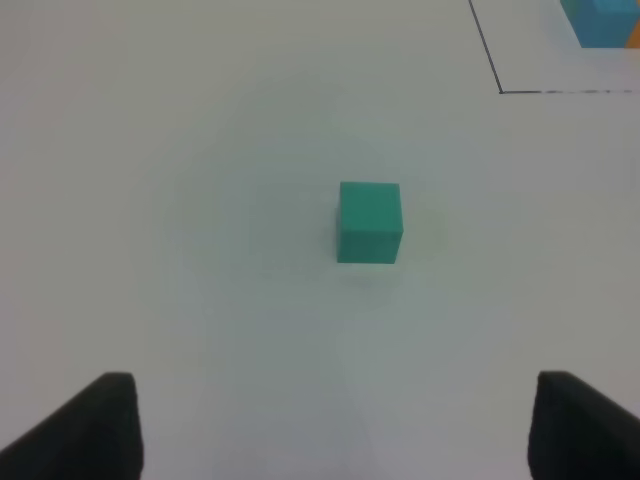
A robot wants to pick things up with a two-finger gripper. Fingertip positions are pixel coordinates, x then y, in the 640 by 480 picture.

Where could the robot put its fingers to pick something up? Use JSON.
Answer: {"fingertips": [[321, 232], [411, 235]]}

